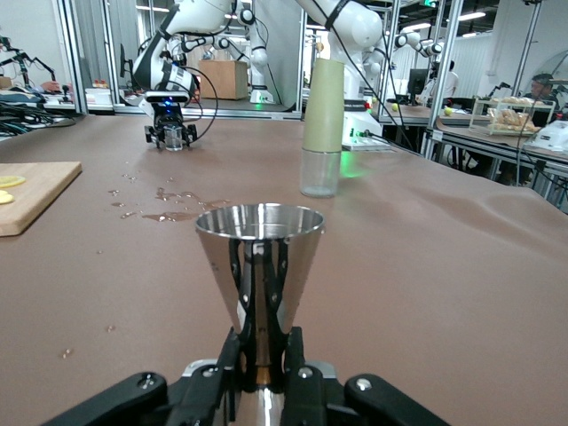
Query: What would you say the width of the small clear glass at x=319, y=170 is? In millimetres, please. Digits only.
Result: 68
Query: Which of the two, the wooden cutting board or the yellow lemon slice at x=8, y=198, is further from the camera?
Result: wooden cutting board
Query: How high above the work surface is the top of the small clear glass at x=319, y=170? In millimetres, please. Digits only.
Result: 73
